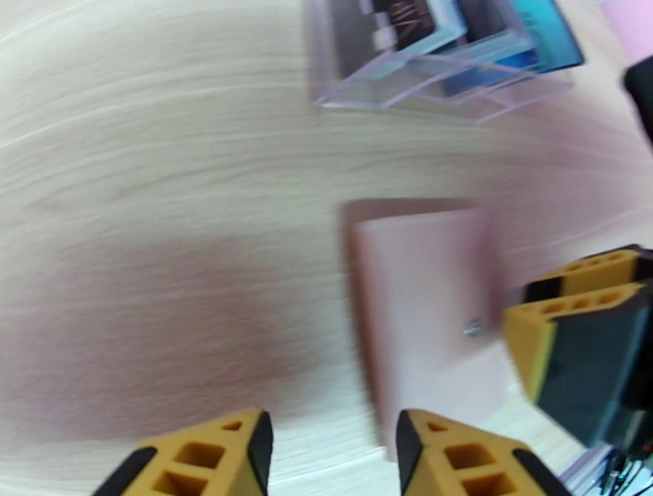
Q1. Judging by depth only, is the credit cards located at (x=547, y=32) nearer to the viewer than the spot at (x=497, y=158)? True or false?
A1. True.

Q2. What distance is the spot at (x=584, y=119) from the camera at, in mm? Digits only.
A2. 217

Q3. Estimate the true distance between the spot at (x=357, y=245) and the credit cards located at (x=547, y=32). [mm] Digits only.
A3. 142

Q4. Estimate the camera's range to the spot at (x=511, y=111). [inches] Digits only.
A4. 7.2

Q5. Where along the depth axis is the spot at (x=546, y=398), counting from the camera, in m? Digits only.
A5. 0.098

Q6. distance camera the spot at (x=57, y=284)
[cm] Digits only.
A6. 10.8

